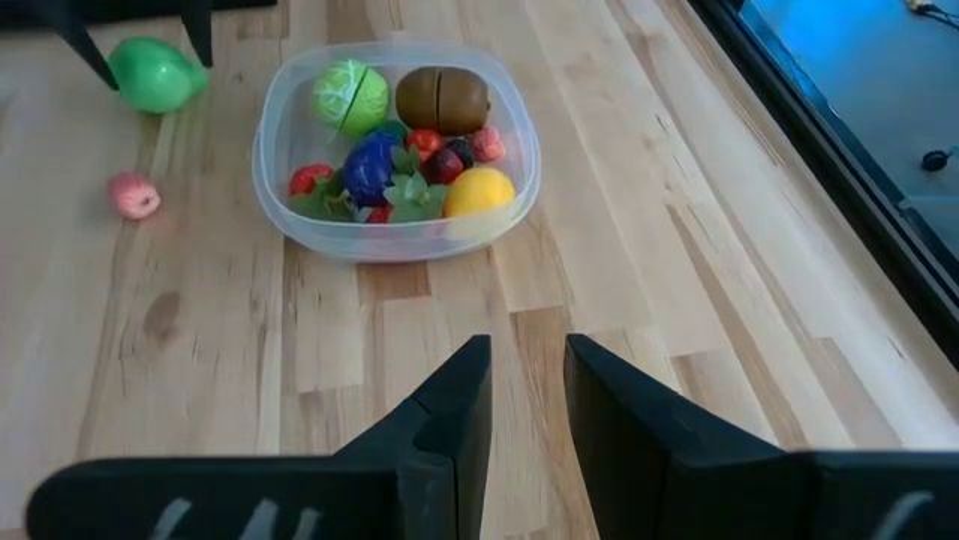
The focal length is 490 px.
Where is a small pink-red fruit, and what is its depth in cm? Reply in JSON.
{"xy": [132, 197], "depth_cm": 29.6}
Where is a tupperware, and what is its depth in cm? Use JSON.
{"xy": [393, 242], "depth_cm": 26.1}
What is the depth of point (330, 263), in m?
0.304
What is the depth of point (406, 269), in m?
0.308
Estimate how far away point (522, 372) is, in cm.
27.9
